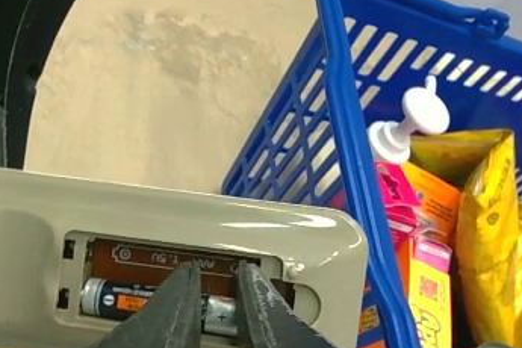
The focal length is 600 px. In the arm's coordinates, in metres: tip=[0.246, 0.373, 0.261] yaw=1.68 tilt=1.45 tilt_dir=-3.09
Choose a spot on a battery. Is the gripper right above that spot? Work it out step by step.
Battery: pixel (108, 300)
Where the gripper would land: (216, 275)
Error right in the picture: about -0.023 m
Error up in the picture: about -0.006 m
Picture right, in the arm's axes = (cos(yaw), sin(yaw)) = (cos(1.68), sin(1.68)) = (-0.109, 0.994)
Picture up, in the arm's axes = (-sin(yaw), cos(yaw)) = (-0.994, -0.109)
Move = error right * picture right + error up * picture up = -0.023 * (-0.109, 0.994) + (-0.006) * (-0.994, -0.109) = (0.008, -0.022) m
Target = tip + move = (0.246, 0.373) + (0.008, -0.022) = (0.254, 0.351) m
Distance to move = sqrt(0.008^2 + (-0.022)^2) = 0.023 m
Lined up (within 0.02 m)? 0.023 >= 0.02, so no
